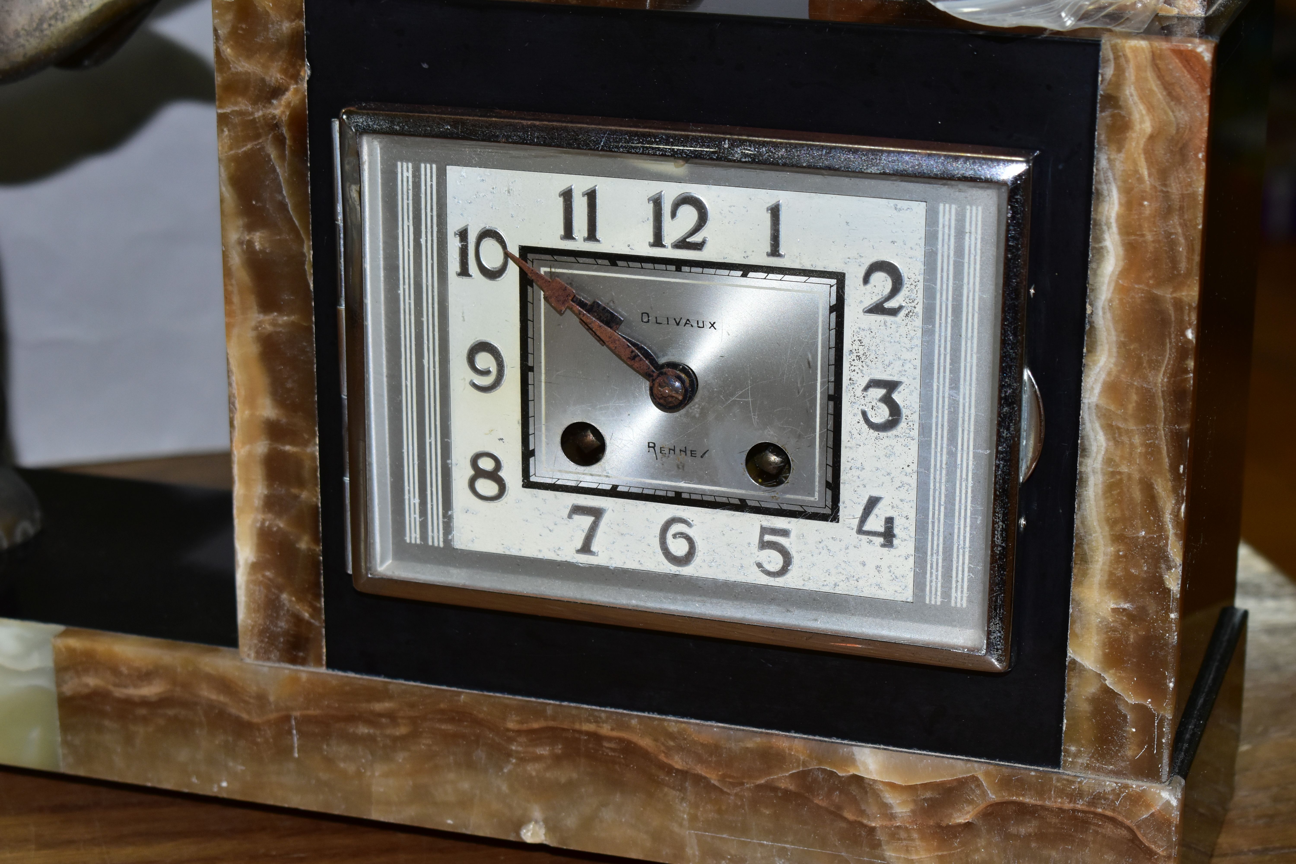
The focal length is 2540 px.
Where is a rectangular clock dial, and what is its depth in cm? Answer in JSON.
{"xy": [686, 381], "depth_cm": 54.4}
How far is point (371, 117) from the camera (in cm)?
54.8
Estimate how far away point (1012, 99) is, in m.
0.513
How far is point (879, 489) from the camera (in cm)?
53.7
